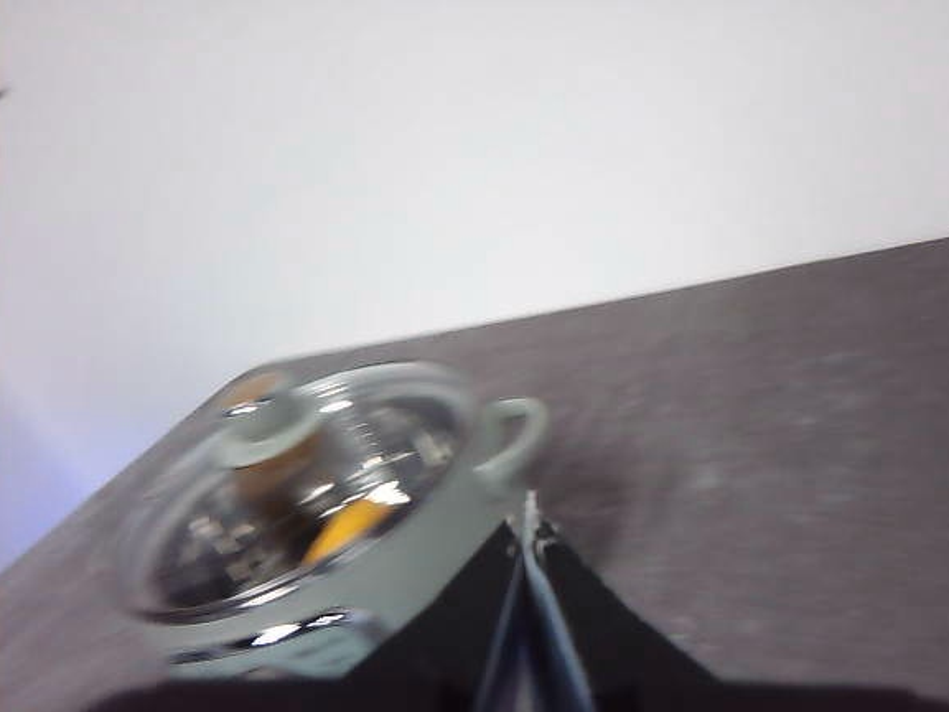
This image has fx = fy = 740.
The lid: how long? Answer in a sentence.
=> The true length of the lid, not its pixel size, is 9.3 inches.
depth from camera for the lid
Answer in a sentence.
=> In camera coordinates, the lid has a depth of 21.4 inches.
